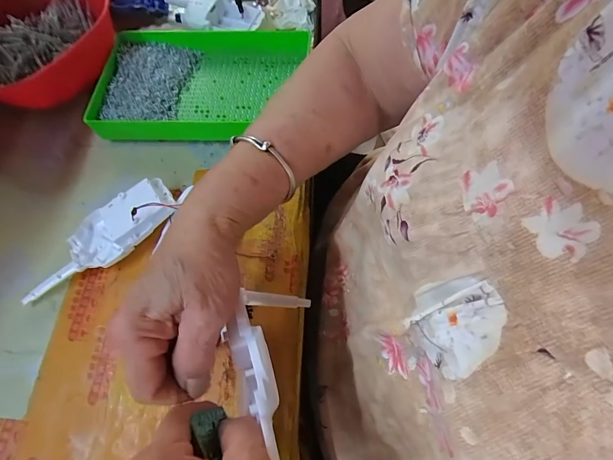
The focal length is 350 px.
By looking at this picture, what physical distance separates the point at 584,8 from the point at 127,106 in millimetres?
409

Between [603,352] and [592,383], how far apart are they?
0.042ft

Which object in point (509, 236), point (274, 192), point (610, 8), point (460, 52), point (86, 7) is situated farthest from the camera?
point (86, 7)

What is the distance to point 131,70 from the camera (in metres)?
0.417

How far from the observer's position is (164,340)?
7.98 inches

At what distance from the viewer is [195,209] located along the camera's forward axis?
22.7 centimetres

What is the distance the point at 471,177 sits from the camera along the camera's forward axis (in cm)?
17.6

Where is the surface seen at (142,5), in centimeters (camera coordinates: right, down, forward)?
(-22.9, -31.4, 48.4)

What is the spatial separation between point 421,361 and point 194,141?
1.067ft

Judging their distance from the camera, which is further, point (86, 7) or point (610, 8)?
point (86, 7)

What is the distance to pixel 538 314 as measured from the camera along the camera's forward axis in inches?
5.96

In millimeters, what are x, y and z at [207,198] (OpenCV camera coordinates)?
(-66, -21, 231)

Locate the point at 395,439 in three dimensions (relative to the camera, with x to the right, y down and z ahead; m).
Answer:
(0.065, 0.154, 0.254)

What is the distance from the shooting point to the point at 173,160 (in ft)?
1.299

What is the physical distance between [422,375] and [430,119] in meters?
0.158

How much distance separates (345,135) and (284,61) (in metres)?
0.208

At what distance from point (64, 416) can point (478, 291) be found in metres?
0.336

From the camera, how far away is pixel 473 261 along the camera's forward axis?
0.180 metres

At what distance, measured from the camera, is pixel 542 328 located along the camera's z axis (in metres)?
0.149

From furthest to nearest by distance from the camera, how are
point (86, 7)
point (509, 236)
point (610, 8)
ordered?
point (86, 7) > point (509, 236) > point (610, 8)

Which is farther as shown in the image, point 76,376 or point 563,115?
point 76,376

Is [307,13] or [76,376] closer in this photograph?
[76,376]

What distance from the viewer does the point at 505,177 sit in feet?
0.544
